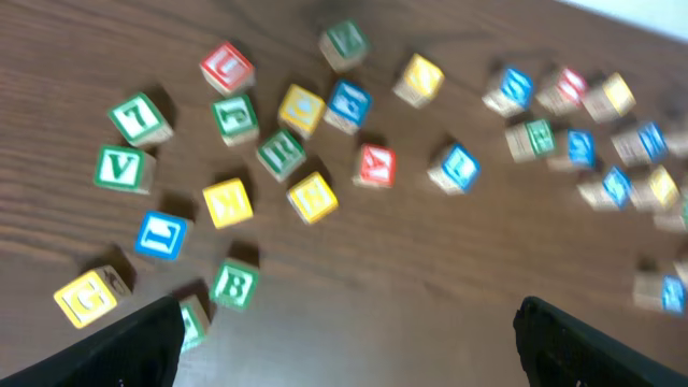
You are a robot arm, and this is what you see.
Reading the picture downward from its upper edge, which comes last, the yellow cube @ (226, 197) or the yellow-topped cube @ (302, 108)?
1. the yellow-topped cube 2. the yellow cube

2.

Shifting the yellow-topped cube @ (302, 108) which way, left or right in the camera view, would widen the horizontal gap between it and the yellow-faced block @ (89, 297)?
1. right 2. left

1.

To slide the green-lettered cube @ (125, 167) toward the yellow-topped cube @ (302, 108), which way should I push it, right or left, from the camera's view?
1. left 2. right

2.

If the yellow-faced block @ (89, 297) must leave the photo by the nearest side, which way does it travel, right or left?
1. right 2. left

2.

